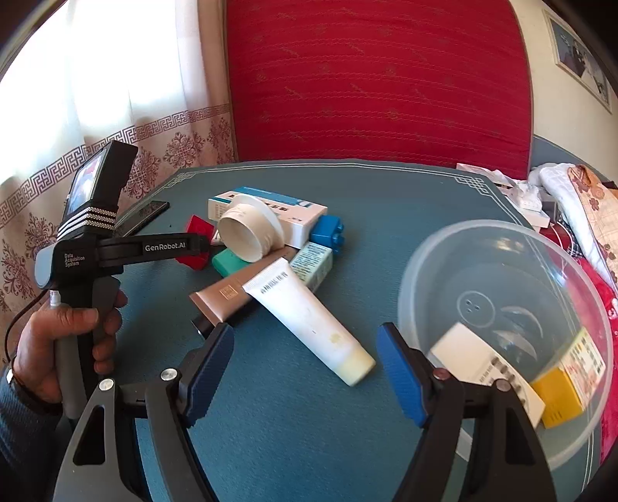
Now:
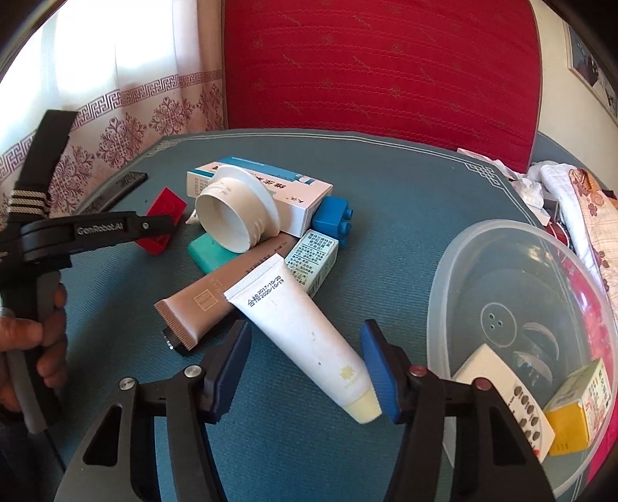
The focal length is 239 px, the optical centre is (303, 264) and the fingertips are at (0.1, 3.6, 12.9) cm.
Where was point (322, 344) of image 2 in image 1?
[315, 315]
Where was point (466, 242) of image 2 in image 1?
[438, 240]
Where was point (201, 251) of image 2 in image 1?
[222, 262]
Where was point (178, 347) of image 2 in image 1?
[206, 330]
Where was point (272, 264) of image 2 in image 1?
[278, 265]
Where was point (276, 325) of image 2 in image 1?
[282, 307]
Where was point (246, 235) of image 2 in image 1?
[259, 247]
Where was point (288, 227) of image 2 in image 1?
[290, 240]
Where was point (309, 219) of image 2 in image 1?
[308, 234]
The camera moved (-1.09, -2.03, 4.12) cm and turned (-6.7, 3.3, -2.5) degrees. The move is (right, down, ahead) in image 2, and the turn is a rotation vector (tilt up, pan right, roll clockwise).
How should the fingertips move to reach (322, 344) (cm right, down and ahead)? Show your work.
Match in image 1: (315, 315)
Lens distortion: small
Corrected for the turn = (315, 315) rotated by (6.7, -3.3, 2.5) degrees = (300, 286)
Parallax in y = 286 − 344 = -58 px
Pixels from centre = 286 − 264 = 22 px
Depth = (focal length × move down − pixels from centre × move ahead) ÷ parallax = (239 × (-2.03) − 22 × 4.12) ÷ (-58) = (-485.17 − 90.64) ÷ (-58) = -575.81 ÷ (-58) = 9.9 cm
Right of the camera ≈ 0.8 cm
Down from the camera ≈ 3.5 cm
From the fingertips = (right, down, depth) − fingertips = (0.8, 3.5, 9.9) − (0.1, 3.6, 12.9) = (0.7, -0.1, -3.0) cm
Would the fingertips close on that exact spot? maybe
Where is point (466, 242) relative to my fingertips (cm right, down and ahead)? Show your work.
Match in image 1: (438, 240)
Lens distortion: too large to triangulate
Estimated depth ≈ 13.8 cm
Right of the camera ≈ 11.4 cm
Down from the camera ≈ -1.6 cm
From the fingertips = (right, down, depth) − fingertips = (11.4, -1.6, 13.8) − (0.1, 3.6, 12.9) = (11.3, -5.2, 0.9) cm
Would the fingertips close on that exact spot? no
